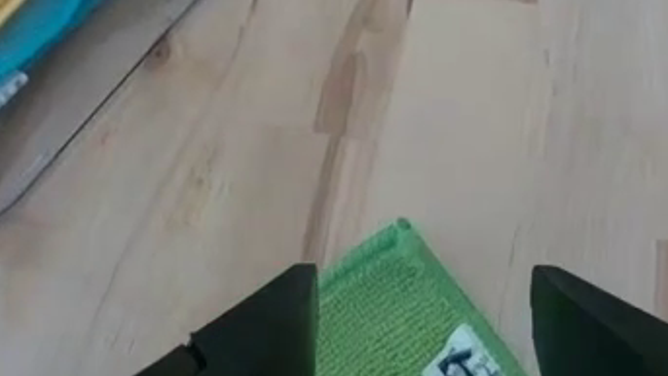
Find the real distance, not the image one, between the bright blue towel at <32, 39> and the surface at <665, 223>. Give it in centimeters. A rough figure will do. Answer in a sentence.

The vector from the bright blue towel at <32, 39> to the surface at <665, 223> has a length of 21 cm.

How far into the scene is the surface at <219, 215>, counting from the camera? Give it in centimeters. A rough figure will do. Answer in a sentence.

The surface at <219, 215> appears at a camera distance of 20 cm.

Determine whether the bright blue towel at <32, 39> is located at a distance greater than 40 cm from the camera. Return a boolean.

false

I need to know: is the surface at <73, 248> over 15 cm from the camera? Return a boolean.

true

